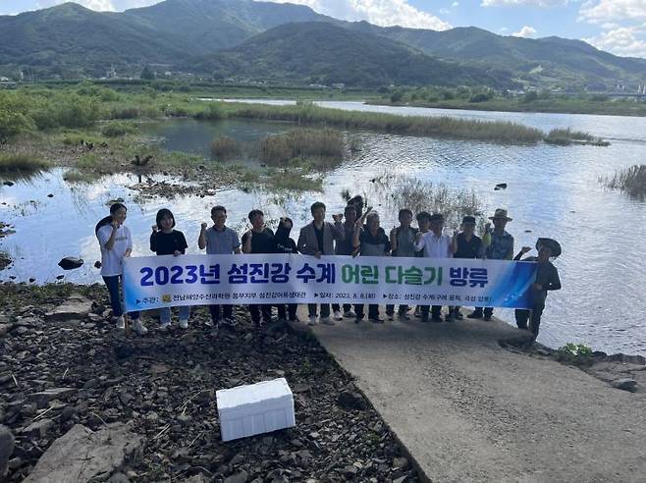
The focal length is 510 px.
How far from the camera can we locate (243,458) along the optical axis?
5711 millimetres

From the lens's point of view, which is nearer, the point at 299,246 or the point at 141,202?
the point at 299,246

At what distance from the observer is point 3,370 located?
7.35 metres

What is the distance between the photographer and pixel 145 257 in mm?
8375

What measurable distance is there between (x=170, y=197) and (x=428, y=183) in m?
13.3

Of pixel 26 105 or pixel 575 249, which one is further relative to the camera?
pixel 26 105

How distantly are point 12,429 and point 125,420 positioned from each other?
1249mm

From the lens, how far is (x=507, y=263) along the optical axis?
9.32 m

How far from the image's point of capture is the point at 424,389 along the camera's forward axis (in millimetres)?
7203

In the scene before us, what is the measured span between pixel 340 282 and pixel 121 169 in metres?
24.2

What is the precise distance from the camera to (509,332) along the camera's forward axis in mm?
9555

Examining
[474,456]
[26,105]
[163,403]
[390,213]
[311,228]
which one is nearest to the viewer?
[474,456]

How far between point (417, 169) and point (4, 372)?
27581mm

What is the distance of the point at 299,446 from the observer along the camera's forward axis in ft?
19.8

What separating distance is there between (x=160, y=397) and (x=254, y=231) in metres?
3.20

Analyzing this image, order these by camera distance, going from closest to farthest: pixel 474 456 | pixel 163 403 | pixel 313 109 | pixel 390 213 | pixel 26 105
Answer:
1. pixel 474 456
2. pixel 163 403
3. pixel 390 213
4. pixel 26 105
5. pixel 313 109

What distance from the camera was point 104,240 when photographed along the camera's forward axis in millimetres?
8125

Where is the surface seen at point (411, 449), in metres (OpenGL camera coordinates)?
(1.01, -2.36, -5.79)

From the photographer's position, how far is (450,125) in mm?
48031

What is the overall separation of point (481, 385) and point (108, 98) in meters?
72.5

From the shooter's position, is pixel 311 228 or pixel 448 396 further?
pixel 311 228

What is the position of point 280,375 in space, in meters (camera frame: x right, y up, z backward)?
(-0.63, -1.97, -7.49)

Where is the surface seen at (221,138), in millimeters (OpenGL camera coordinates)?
(-7042, 7110, -35375)
